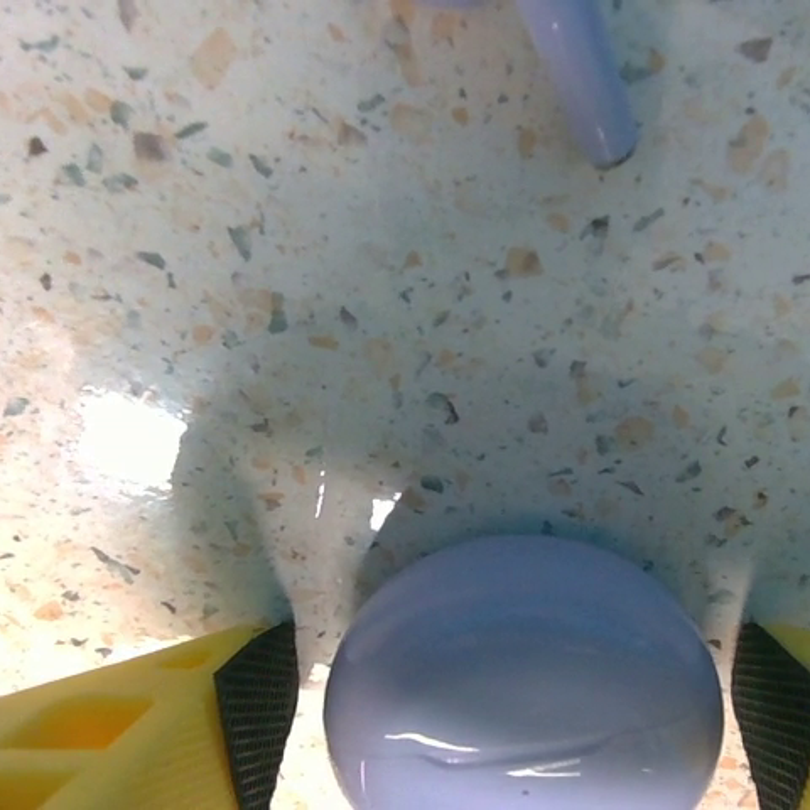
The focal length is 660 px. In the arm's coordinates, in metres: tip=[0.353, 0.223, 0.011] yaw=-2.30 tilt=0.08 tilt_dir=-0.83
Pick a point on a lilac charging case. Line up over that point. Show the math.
Lilac charging case: at (520, 677)
Going straight down, the gripper lands at: (511, 657)
Offset right in the image ≈ 0.001 m
Offset up in the image ≈ 0.013 m (as if seen from straight overhead; perspective puts the point's pixel below the landing spot)
Image right, in the arm's axes = (cos(yaw), sin(yaw)) = (cos(-2.30), sin(-2.30)) = (-0.666, -0.746)
Image up, in the arm's axes = (-sin(yaw), cos(yaw)) = (0.746, -0.666)
Move = offset right × image right + offset up × image up = 0.001 × (-0.666, -0.746) + 0.013 × (0.746, -0.666) = (0.009, -0.009) m
Target = tip + move = (0.353, 0.223) + (0.009, -0.009) = (0.362, 0.214) m
Length of the move = √(0.009² + (-0.009)²) = 0.013 m
Lined up before moving (within 0.02 m)? 0.013 < 0.02, so yes
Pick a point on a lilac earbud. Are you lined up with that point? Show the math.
Lilac earbud: at (579, 76)
Going straight down, the gripper lands at: (511, 657)
Offset right in the image ≈ 0.007 m
Offset up in the image ≈ 0.072 m
Image right, in the arm's axes = (cos(yaw), sin(yaw)) = (cos(-2.30), sin(-2.30)) = (-0.666, -0.746)
Image up, in the arm's axes = (-sin(yaw), cos(yaw)) = (0.746, -0.666)
Move = offset right × image right + offset up × image up = 0.007 × (-0.666, -0.746) + 0.072 × (0.746, -0.666) = (0.049, -0.053) m
Target = tip + move = (0.353, 0.223) + (0.049, -0.053) = (0.402, 0.170) m
Length of the move = √(0.049² + (-0.053)²) = 0.072 m
Lined up (within 0.02 m)? 0.072 ≥ 0.02, so no
